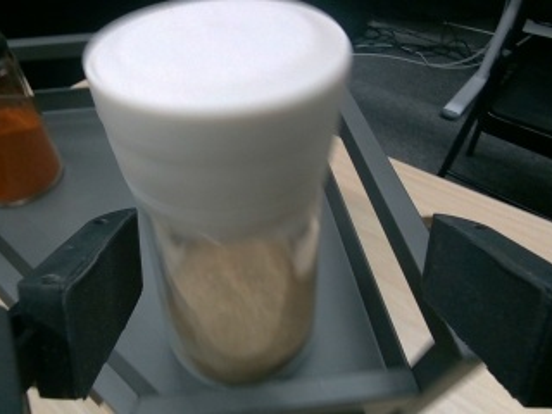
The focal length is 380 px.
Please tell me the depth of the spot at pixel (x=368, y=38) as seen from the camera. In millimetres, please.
2584
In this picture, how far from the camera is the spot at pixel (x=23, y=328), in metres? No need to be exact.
0.06
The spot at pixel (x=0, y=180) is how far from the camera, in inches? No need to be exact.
8
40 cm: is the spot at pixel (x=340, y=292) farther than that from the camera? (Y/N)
N
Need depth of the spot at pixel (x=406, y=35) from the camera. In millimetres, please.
2590
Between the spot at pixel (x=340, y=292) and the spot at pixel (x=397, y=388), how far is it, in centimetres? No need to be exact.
6
